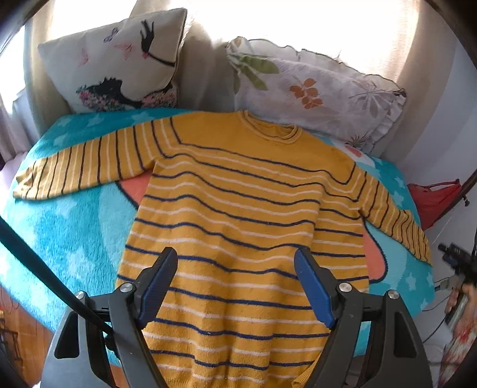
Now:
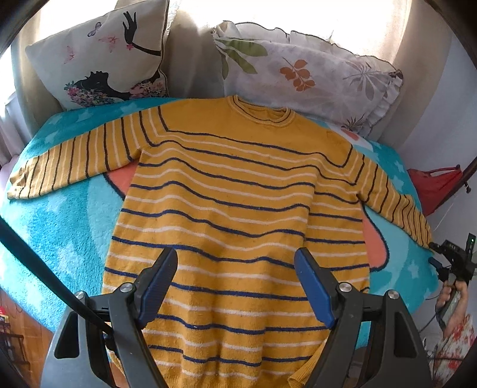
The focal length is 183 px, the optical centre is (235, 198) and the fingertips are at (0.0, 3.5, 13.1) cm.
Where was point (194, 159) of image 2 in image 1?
[207, 174]
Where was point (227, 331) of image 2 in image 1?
[238, 337]
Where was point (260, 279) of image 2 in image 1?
[270, 289]
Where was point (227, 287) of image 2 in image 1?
[238, 296]
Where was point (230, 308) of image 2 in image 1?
[241, 316]
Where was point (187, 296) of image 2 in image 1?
[201, 304]
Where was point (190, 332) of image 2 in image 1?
[203, 338]
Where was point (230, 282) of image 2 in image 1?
[242, 291]
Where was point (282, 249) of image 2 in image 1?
[289, 262]
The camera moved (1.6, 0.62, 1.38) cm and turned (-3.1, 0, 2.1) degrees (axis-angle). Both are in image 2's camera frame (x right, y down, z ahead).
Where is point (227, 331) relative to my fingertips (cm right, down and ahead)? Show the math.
Match in image 1: (238, 337)
Lens distortion: too large to triangulate
Depth ≈ 14.8 cm
Right of the camera ≈ -0.8 cm
Down from the camera ≈ 13.4 cm
From the fingertips = (right, down, depth) - fingertips = (-0.8, 13.4, 14.8) - (0.0, 3.5, 13.1) = (-0.8, 9.9, 1.7) cm
Would the fingertips close on that exact spot? no
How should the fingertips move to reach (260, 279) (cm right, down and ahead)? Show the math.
Match in image 1: (270, 289)
Lens distortion: too large to triangulate
Depth ≈ 17.3 cm
Right of the camera ≈ 2.5 cm
Down from the camera ≈ 8.3 cm
From the fingertips = (right, down, depth) - fingertips = (2.5, 8.3, 17.3) - (0.0, 3.5, 13.1) = (2.5, 4.8, 4.2) cm
Would the fingertips close on that exact spot? no
